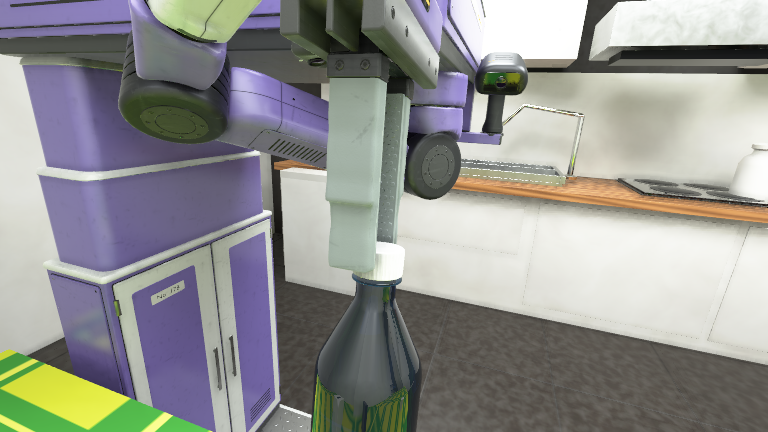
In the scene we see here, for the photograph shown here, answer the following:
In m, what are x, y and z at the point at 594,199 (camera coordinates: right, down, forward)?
(1.186, -0.093, 1.935)

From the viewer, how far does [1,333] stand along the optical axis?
1649 mm

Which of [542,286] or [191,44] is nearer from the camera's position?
[191,44]

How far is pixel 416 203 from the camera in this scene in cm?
235.4

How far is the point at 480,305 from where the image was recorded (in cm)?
240.3

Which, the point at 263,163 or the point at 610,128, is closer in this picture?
the point at 610,128

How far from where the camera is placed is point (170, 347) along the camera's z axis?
78.2cm

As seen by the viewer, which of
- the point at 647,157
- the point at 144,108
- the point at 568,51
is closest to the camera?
the point at 144,108

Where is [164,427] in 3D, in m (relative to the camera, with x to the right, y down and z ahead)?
(-0.352, 0.340, 0.552)

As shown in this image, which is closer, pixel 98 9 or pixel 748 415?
pixel 98 9

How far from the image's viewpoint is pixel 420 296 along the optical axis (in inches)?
98.11

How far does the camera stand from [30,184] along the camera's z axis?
1.677m

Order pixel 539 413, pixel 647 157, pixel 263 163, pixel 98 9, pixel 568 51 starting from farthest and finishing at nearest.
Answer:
pixel 263 163 > pixel 647 157 > pixel 568 51 > pixel 539 413 > pixel 98 9

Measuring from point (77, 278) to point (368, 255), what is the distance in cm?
75.5

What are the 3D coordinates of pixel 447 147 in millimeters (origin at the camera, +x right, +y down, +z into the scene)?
(108, -116, 583)

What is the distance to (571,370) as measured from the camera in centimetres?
182.3

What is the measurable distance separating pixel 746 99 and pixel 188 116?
9.956 feet

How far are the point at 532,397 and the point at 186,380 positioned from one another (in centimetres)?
150.4

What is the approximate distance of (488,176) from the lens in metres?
2.235

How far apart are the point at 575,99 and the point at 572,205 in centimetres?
84.5

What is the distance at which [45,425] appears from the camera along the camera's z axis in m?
0.546

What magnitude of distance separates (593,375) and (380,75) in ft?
7.101

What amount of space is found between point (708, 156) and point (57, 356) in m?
3.961
